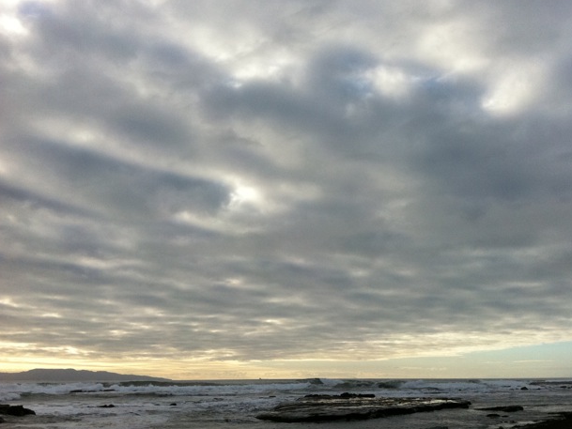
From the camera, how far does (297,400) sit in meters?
59.3

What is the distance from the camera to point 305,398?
6200 centimetres

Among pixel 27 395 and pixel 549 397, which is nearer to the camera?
pixel 549 397

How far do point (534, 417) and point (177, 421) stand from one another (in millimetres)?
25850

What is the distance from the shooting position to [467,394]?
246ft

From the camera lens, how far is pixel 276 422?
34.7 m

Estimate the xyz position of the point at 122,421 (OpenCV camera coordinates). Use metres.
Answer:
(-12.74, 16.19, 38.15)

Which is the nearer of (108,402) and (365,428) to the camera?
(365,428)

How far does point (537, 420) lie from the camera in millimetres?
30393

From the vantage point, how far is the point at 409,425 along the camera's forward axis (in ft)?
102

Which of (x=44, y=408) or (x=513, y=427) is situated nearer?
(x=513, y=427)

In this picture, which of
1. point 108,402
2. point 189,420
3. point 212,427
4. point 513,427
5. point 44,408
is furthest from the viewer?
point 108,402

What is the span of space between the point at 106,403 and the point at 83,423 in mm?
28211

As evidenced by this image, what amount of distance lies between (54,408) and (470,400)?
157ft

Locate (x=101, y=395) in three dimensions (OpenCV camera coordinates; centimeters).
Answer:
(-3015, 2984, 8020)

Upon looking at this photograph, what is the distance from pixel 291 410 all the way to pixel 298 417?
5647 millimetres

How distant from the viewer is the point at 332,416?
117 feet

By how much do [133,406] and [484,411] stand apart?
124 feet

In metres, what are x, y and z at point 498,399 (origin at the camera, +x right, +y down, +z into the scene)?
(27.10, 23.65, 60.14)

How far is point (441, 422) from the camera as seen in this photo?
3208 cm

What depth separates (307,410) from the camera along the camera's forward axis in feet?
132

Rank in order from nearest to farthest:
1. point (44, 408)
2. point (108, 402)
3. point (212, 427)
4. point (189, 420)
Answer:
1. point (212, 427)
2. point (189, 420)
3. point (44, 408)
4. point (108, 402)

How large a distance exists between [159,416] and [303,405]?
1368 centimetres
